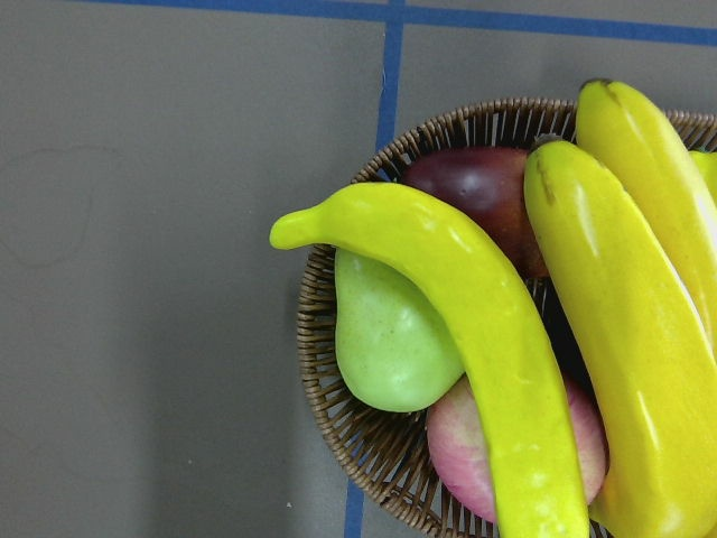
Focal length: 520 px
Seen from the camera, the surface at [122, 462] lies at a depth of 31.0 centimetres.
Subtracting the depth of the surface at [524, 395] from that of the surface at [440, 154] gives 5.5 centimetres.
The distance from the camera to the surface at [132, 207] is 30.4 centimetres.
From the lens, the surface at [492, 433] is about 19.9 centimetres away.
The depth at the surface at [449, 316] is 20.6 centimetres.
By my estimate, the surface at [291, 196] is 30.3 centimetres from the camera.
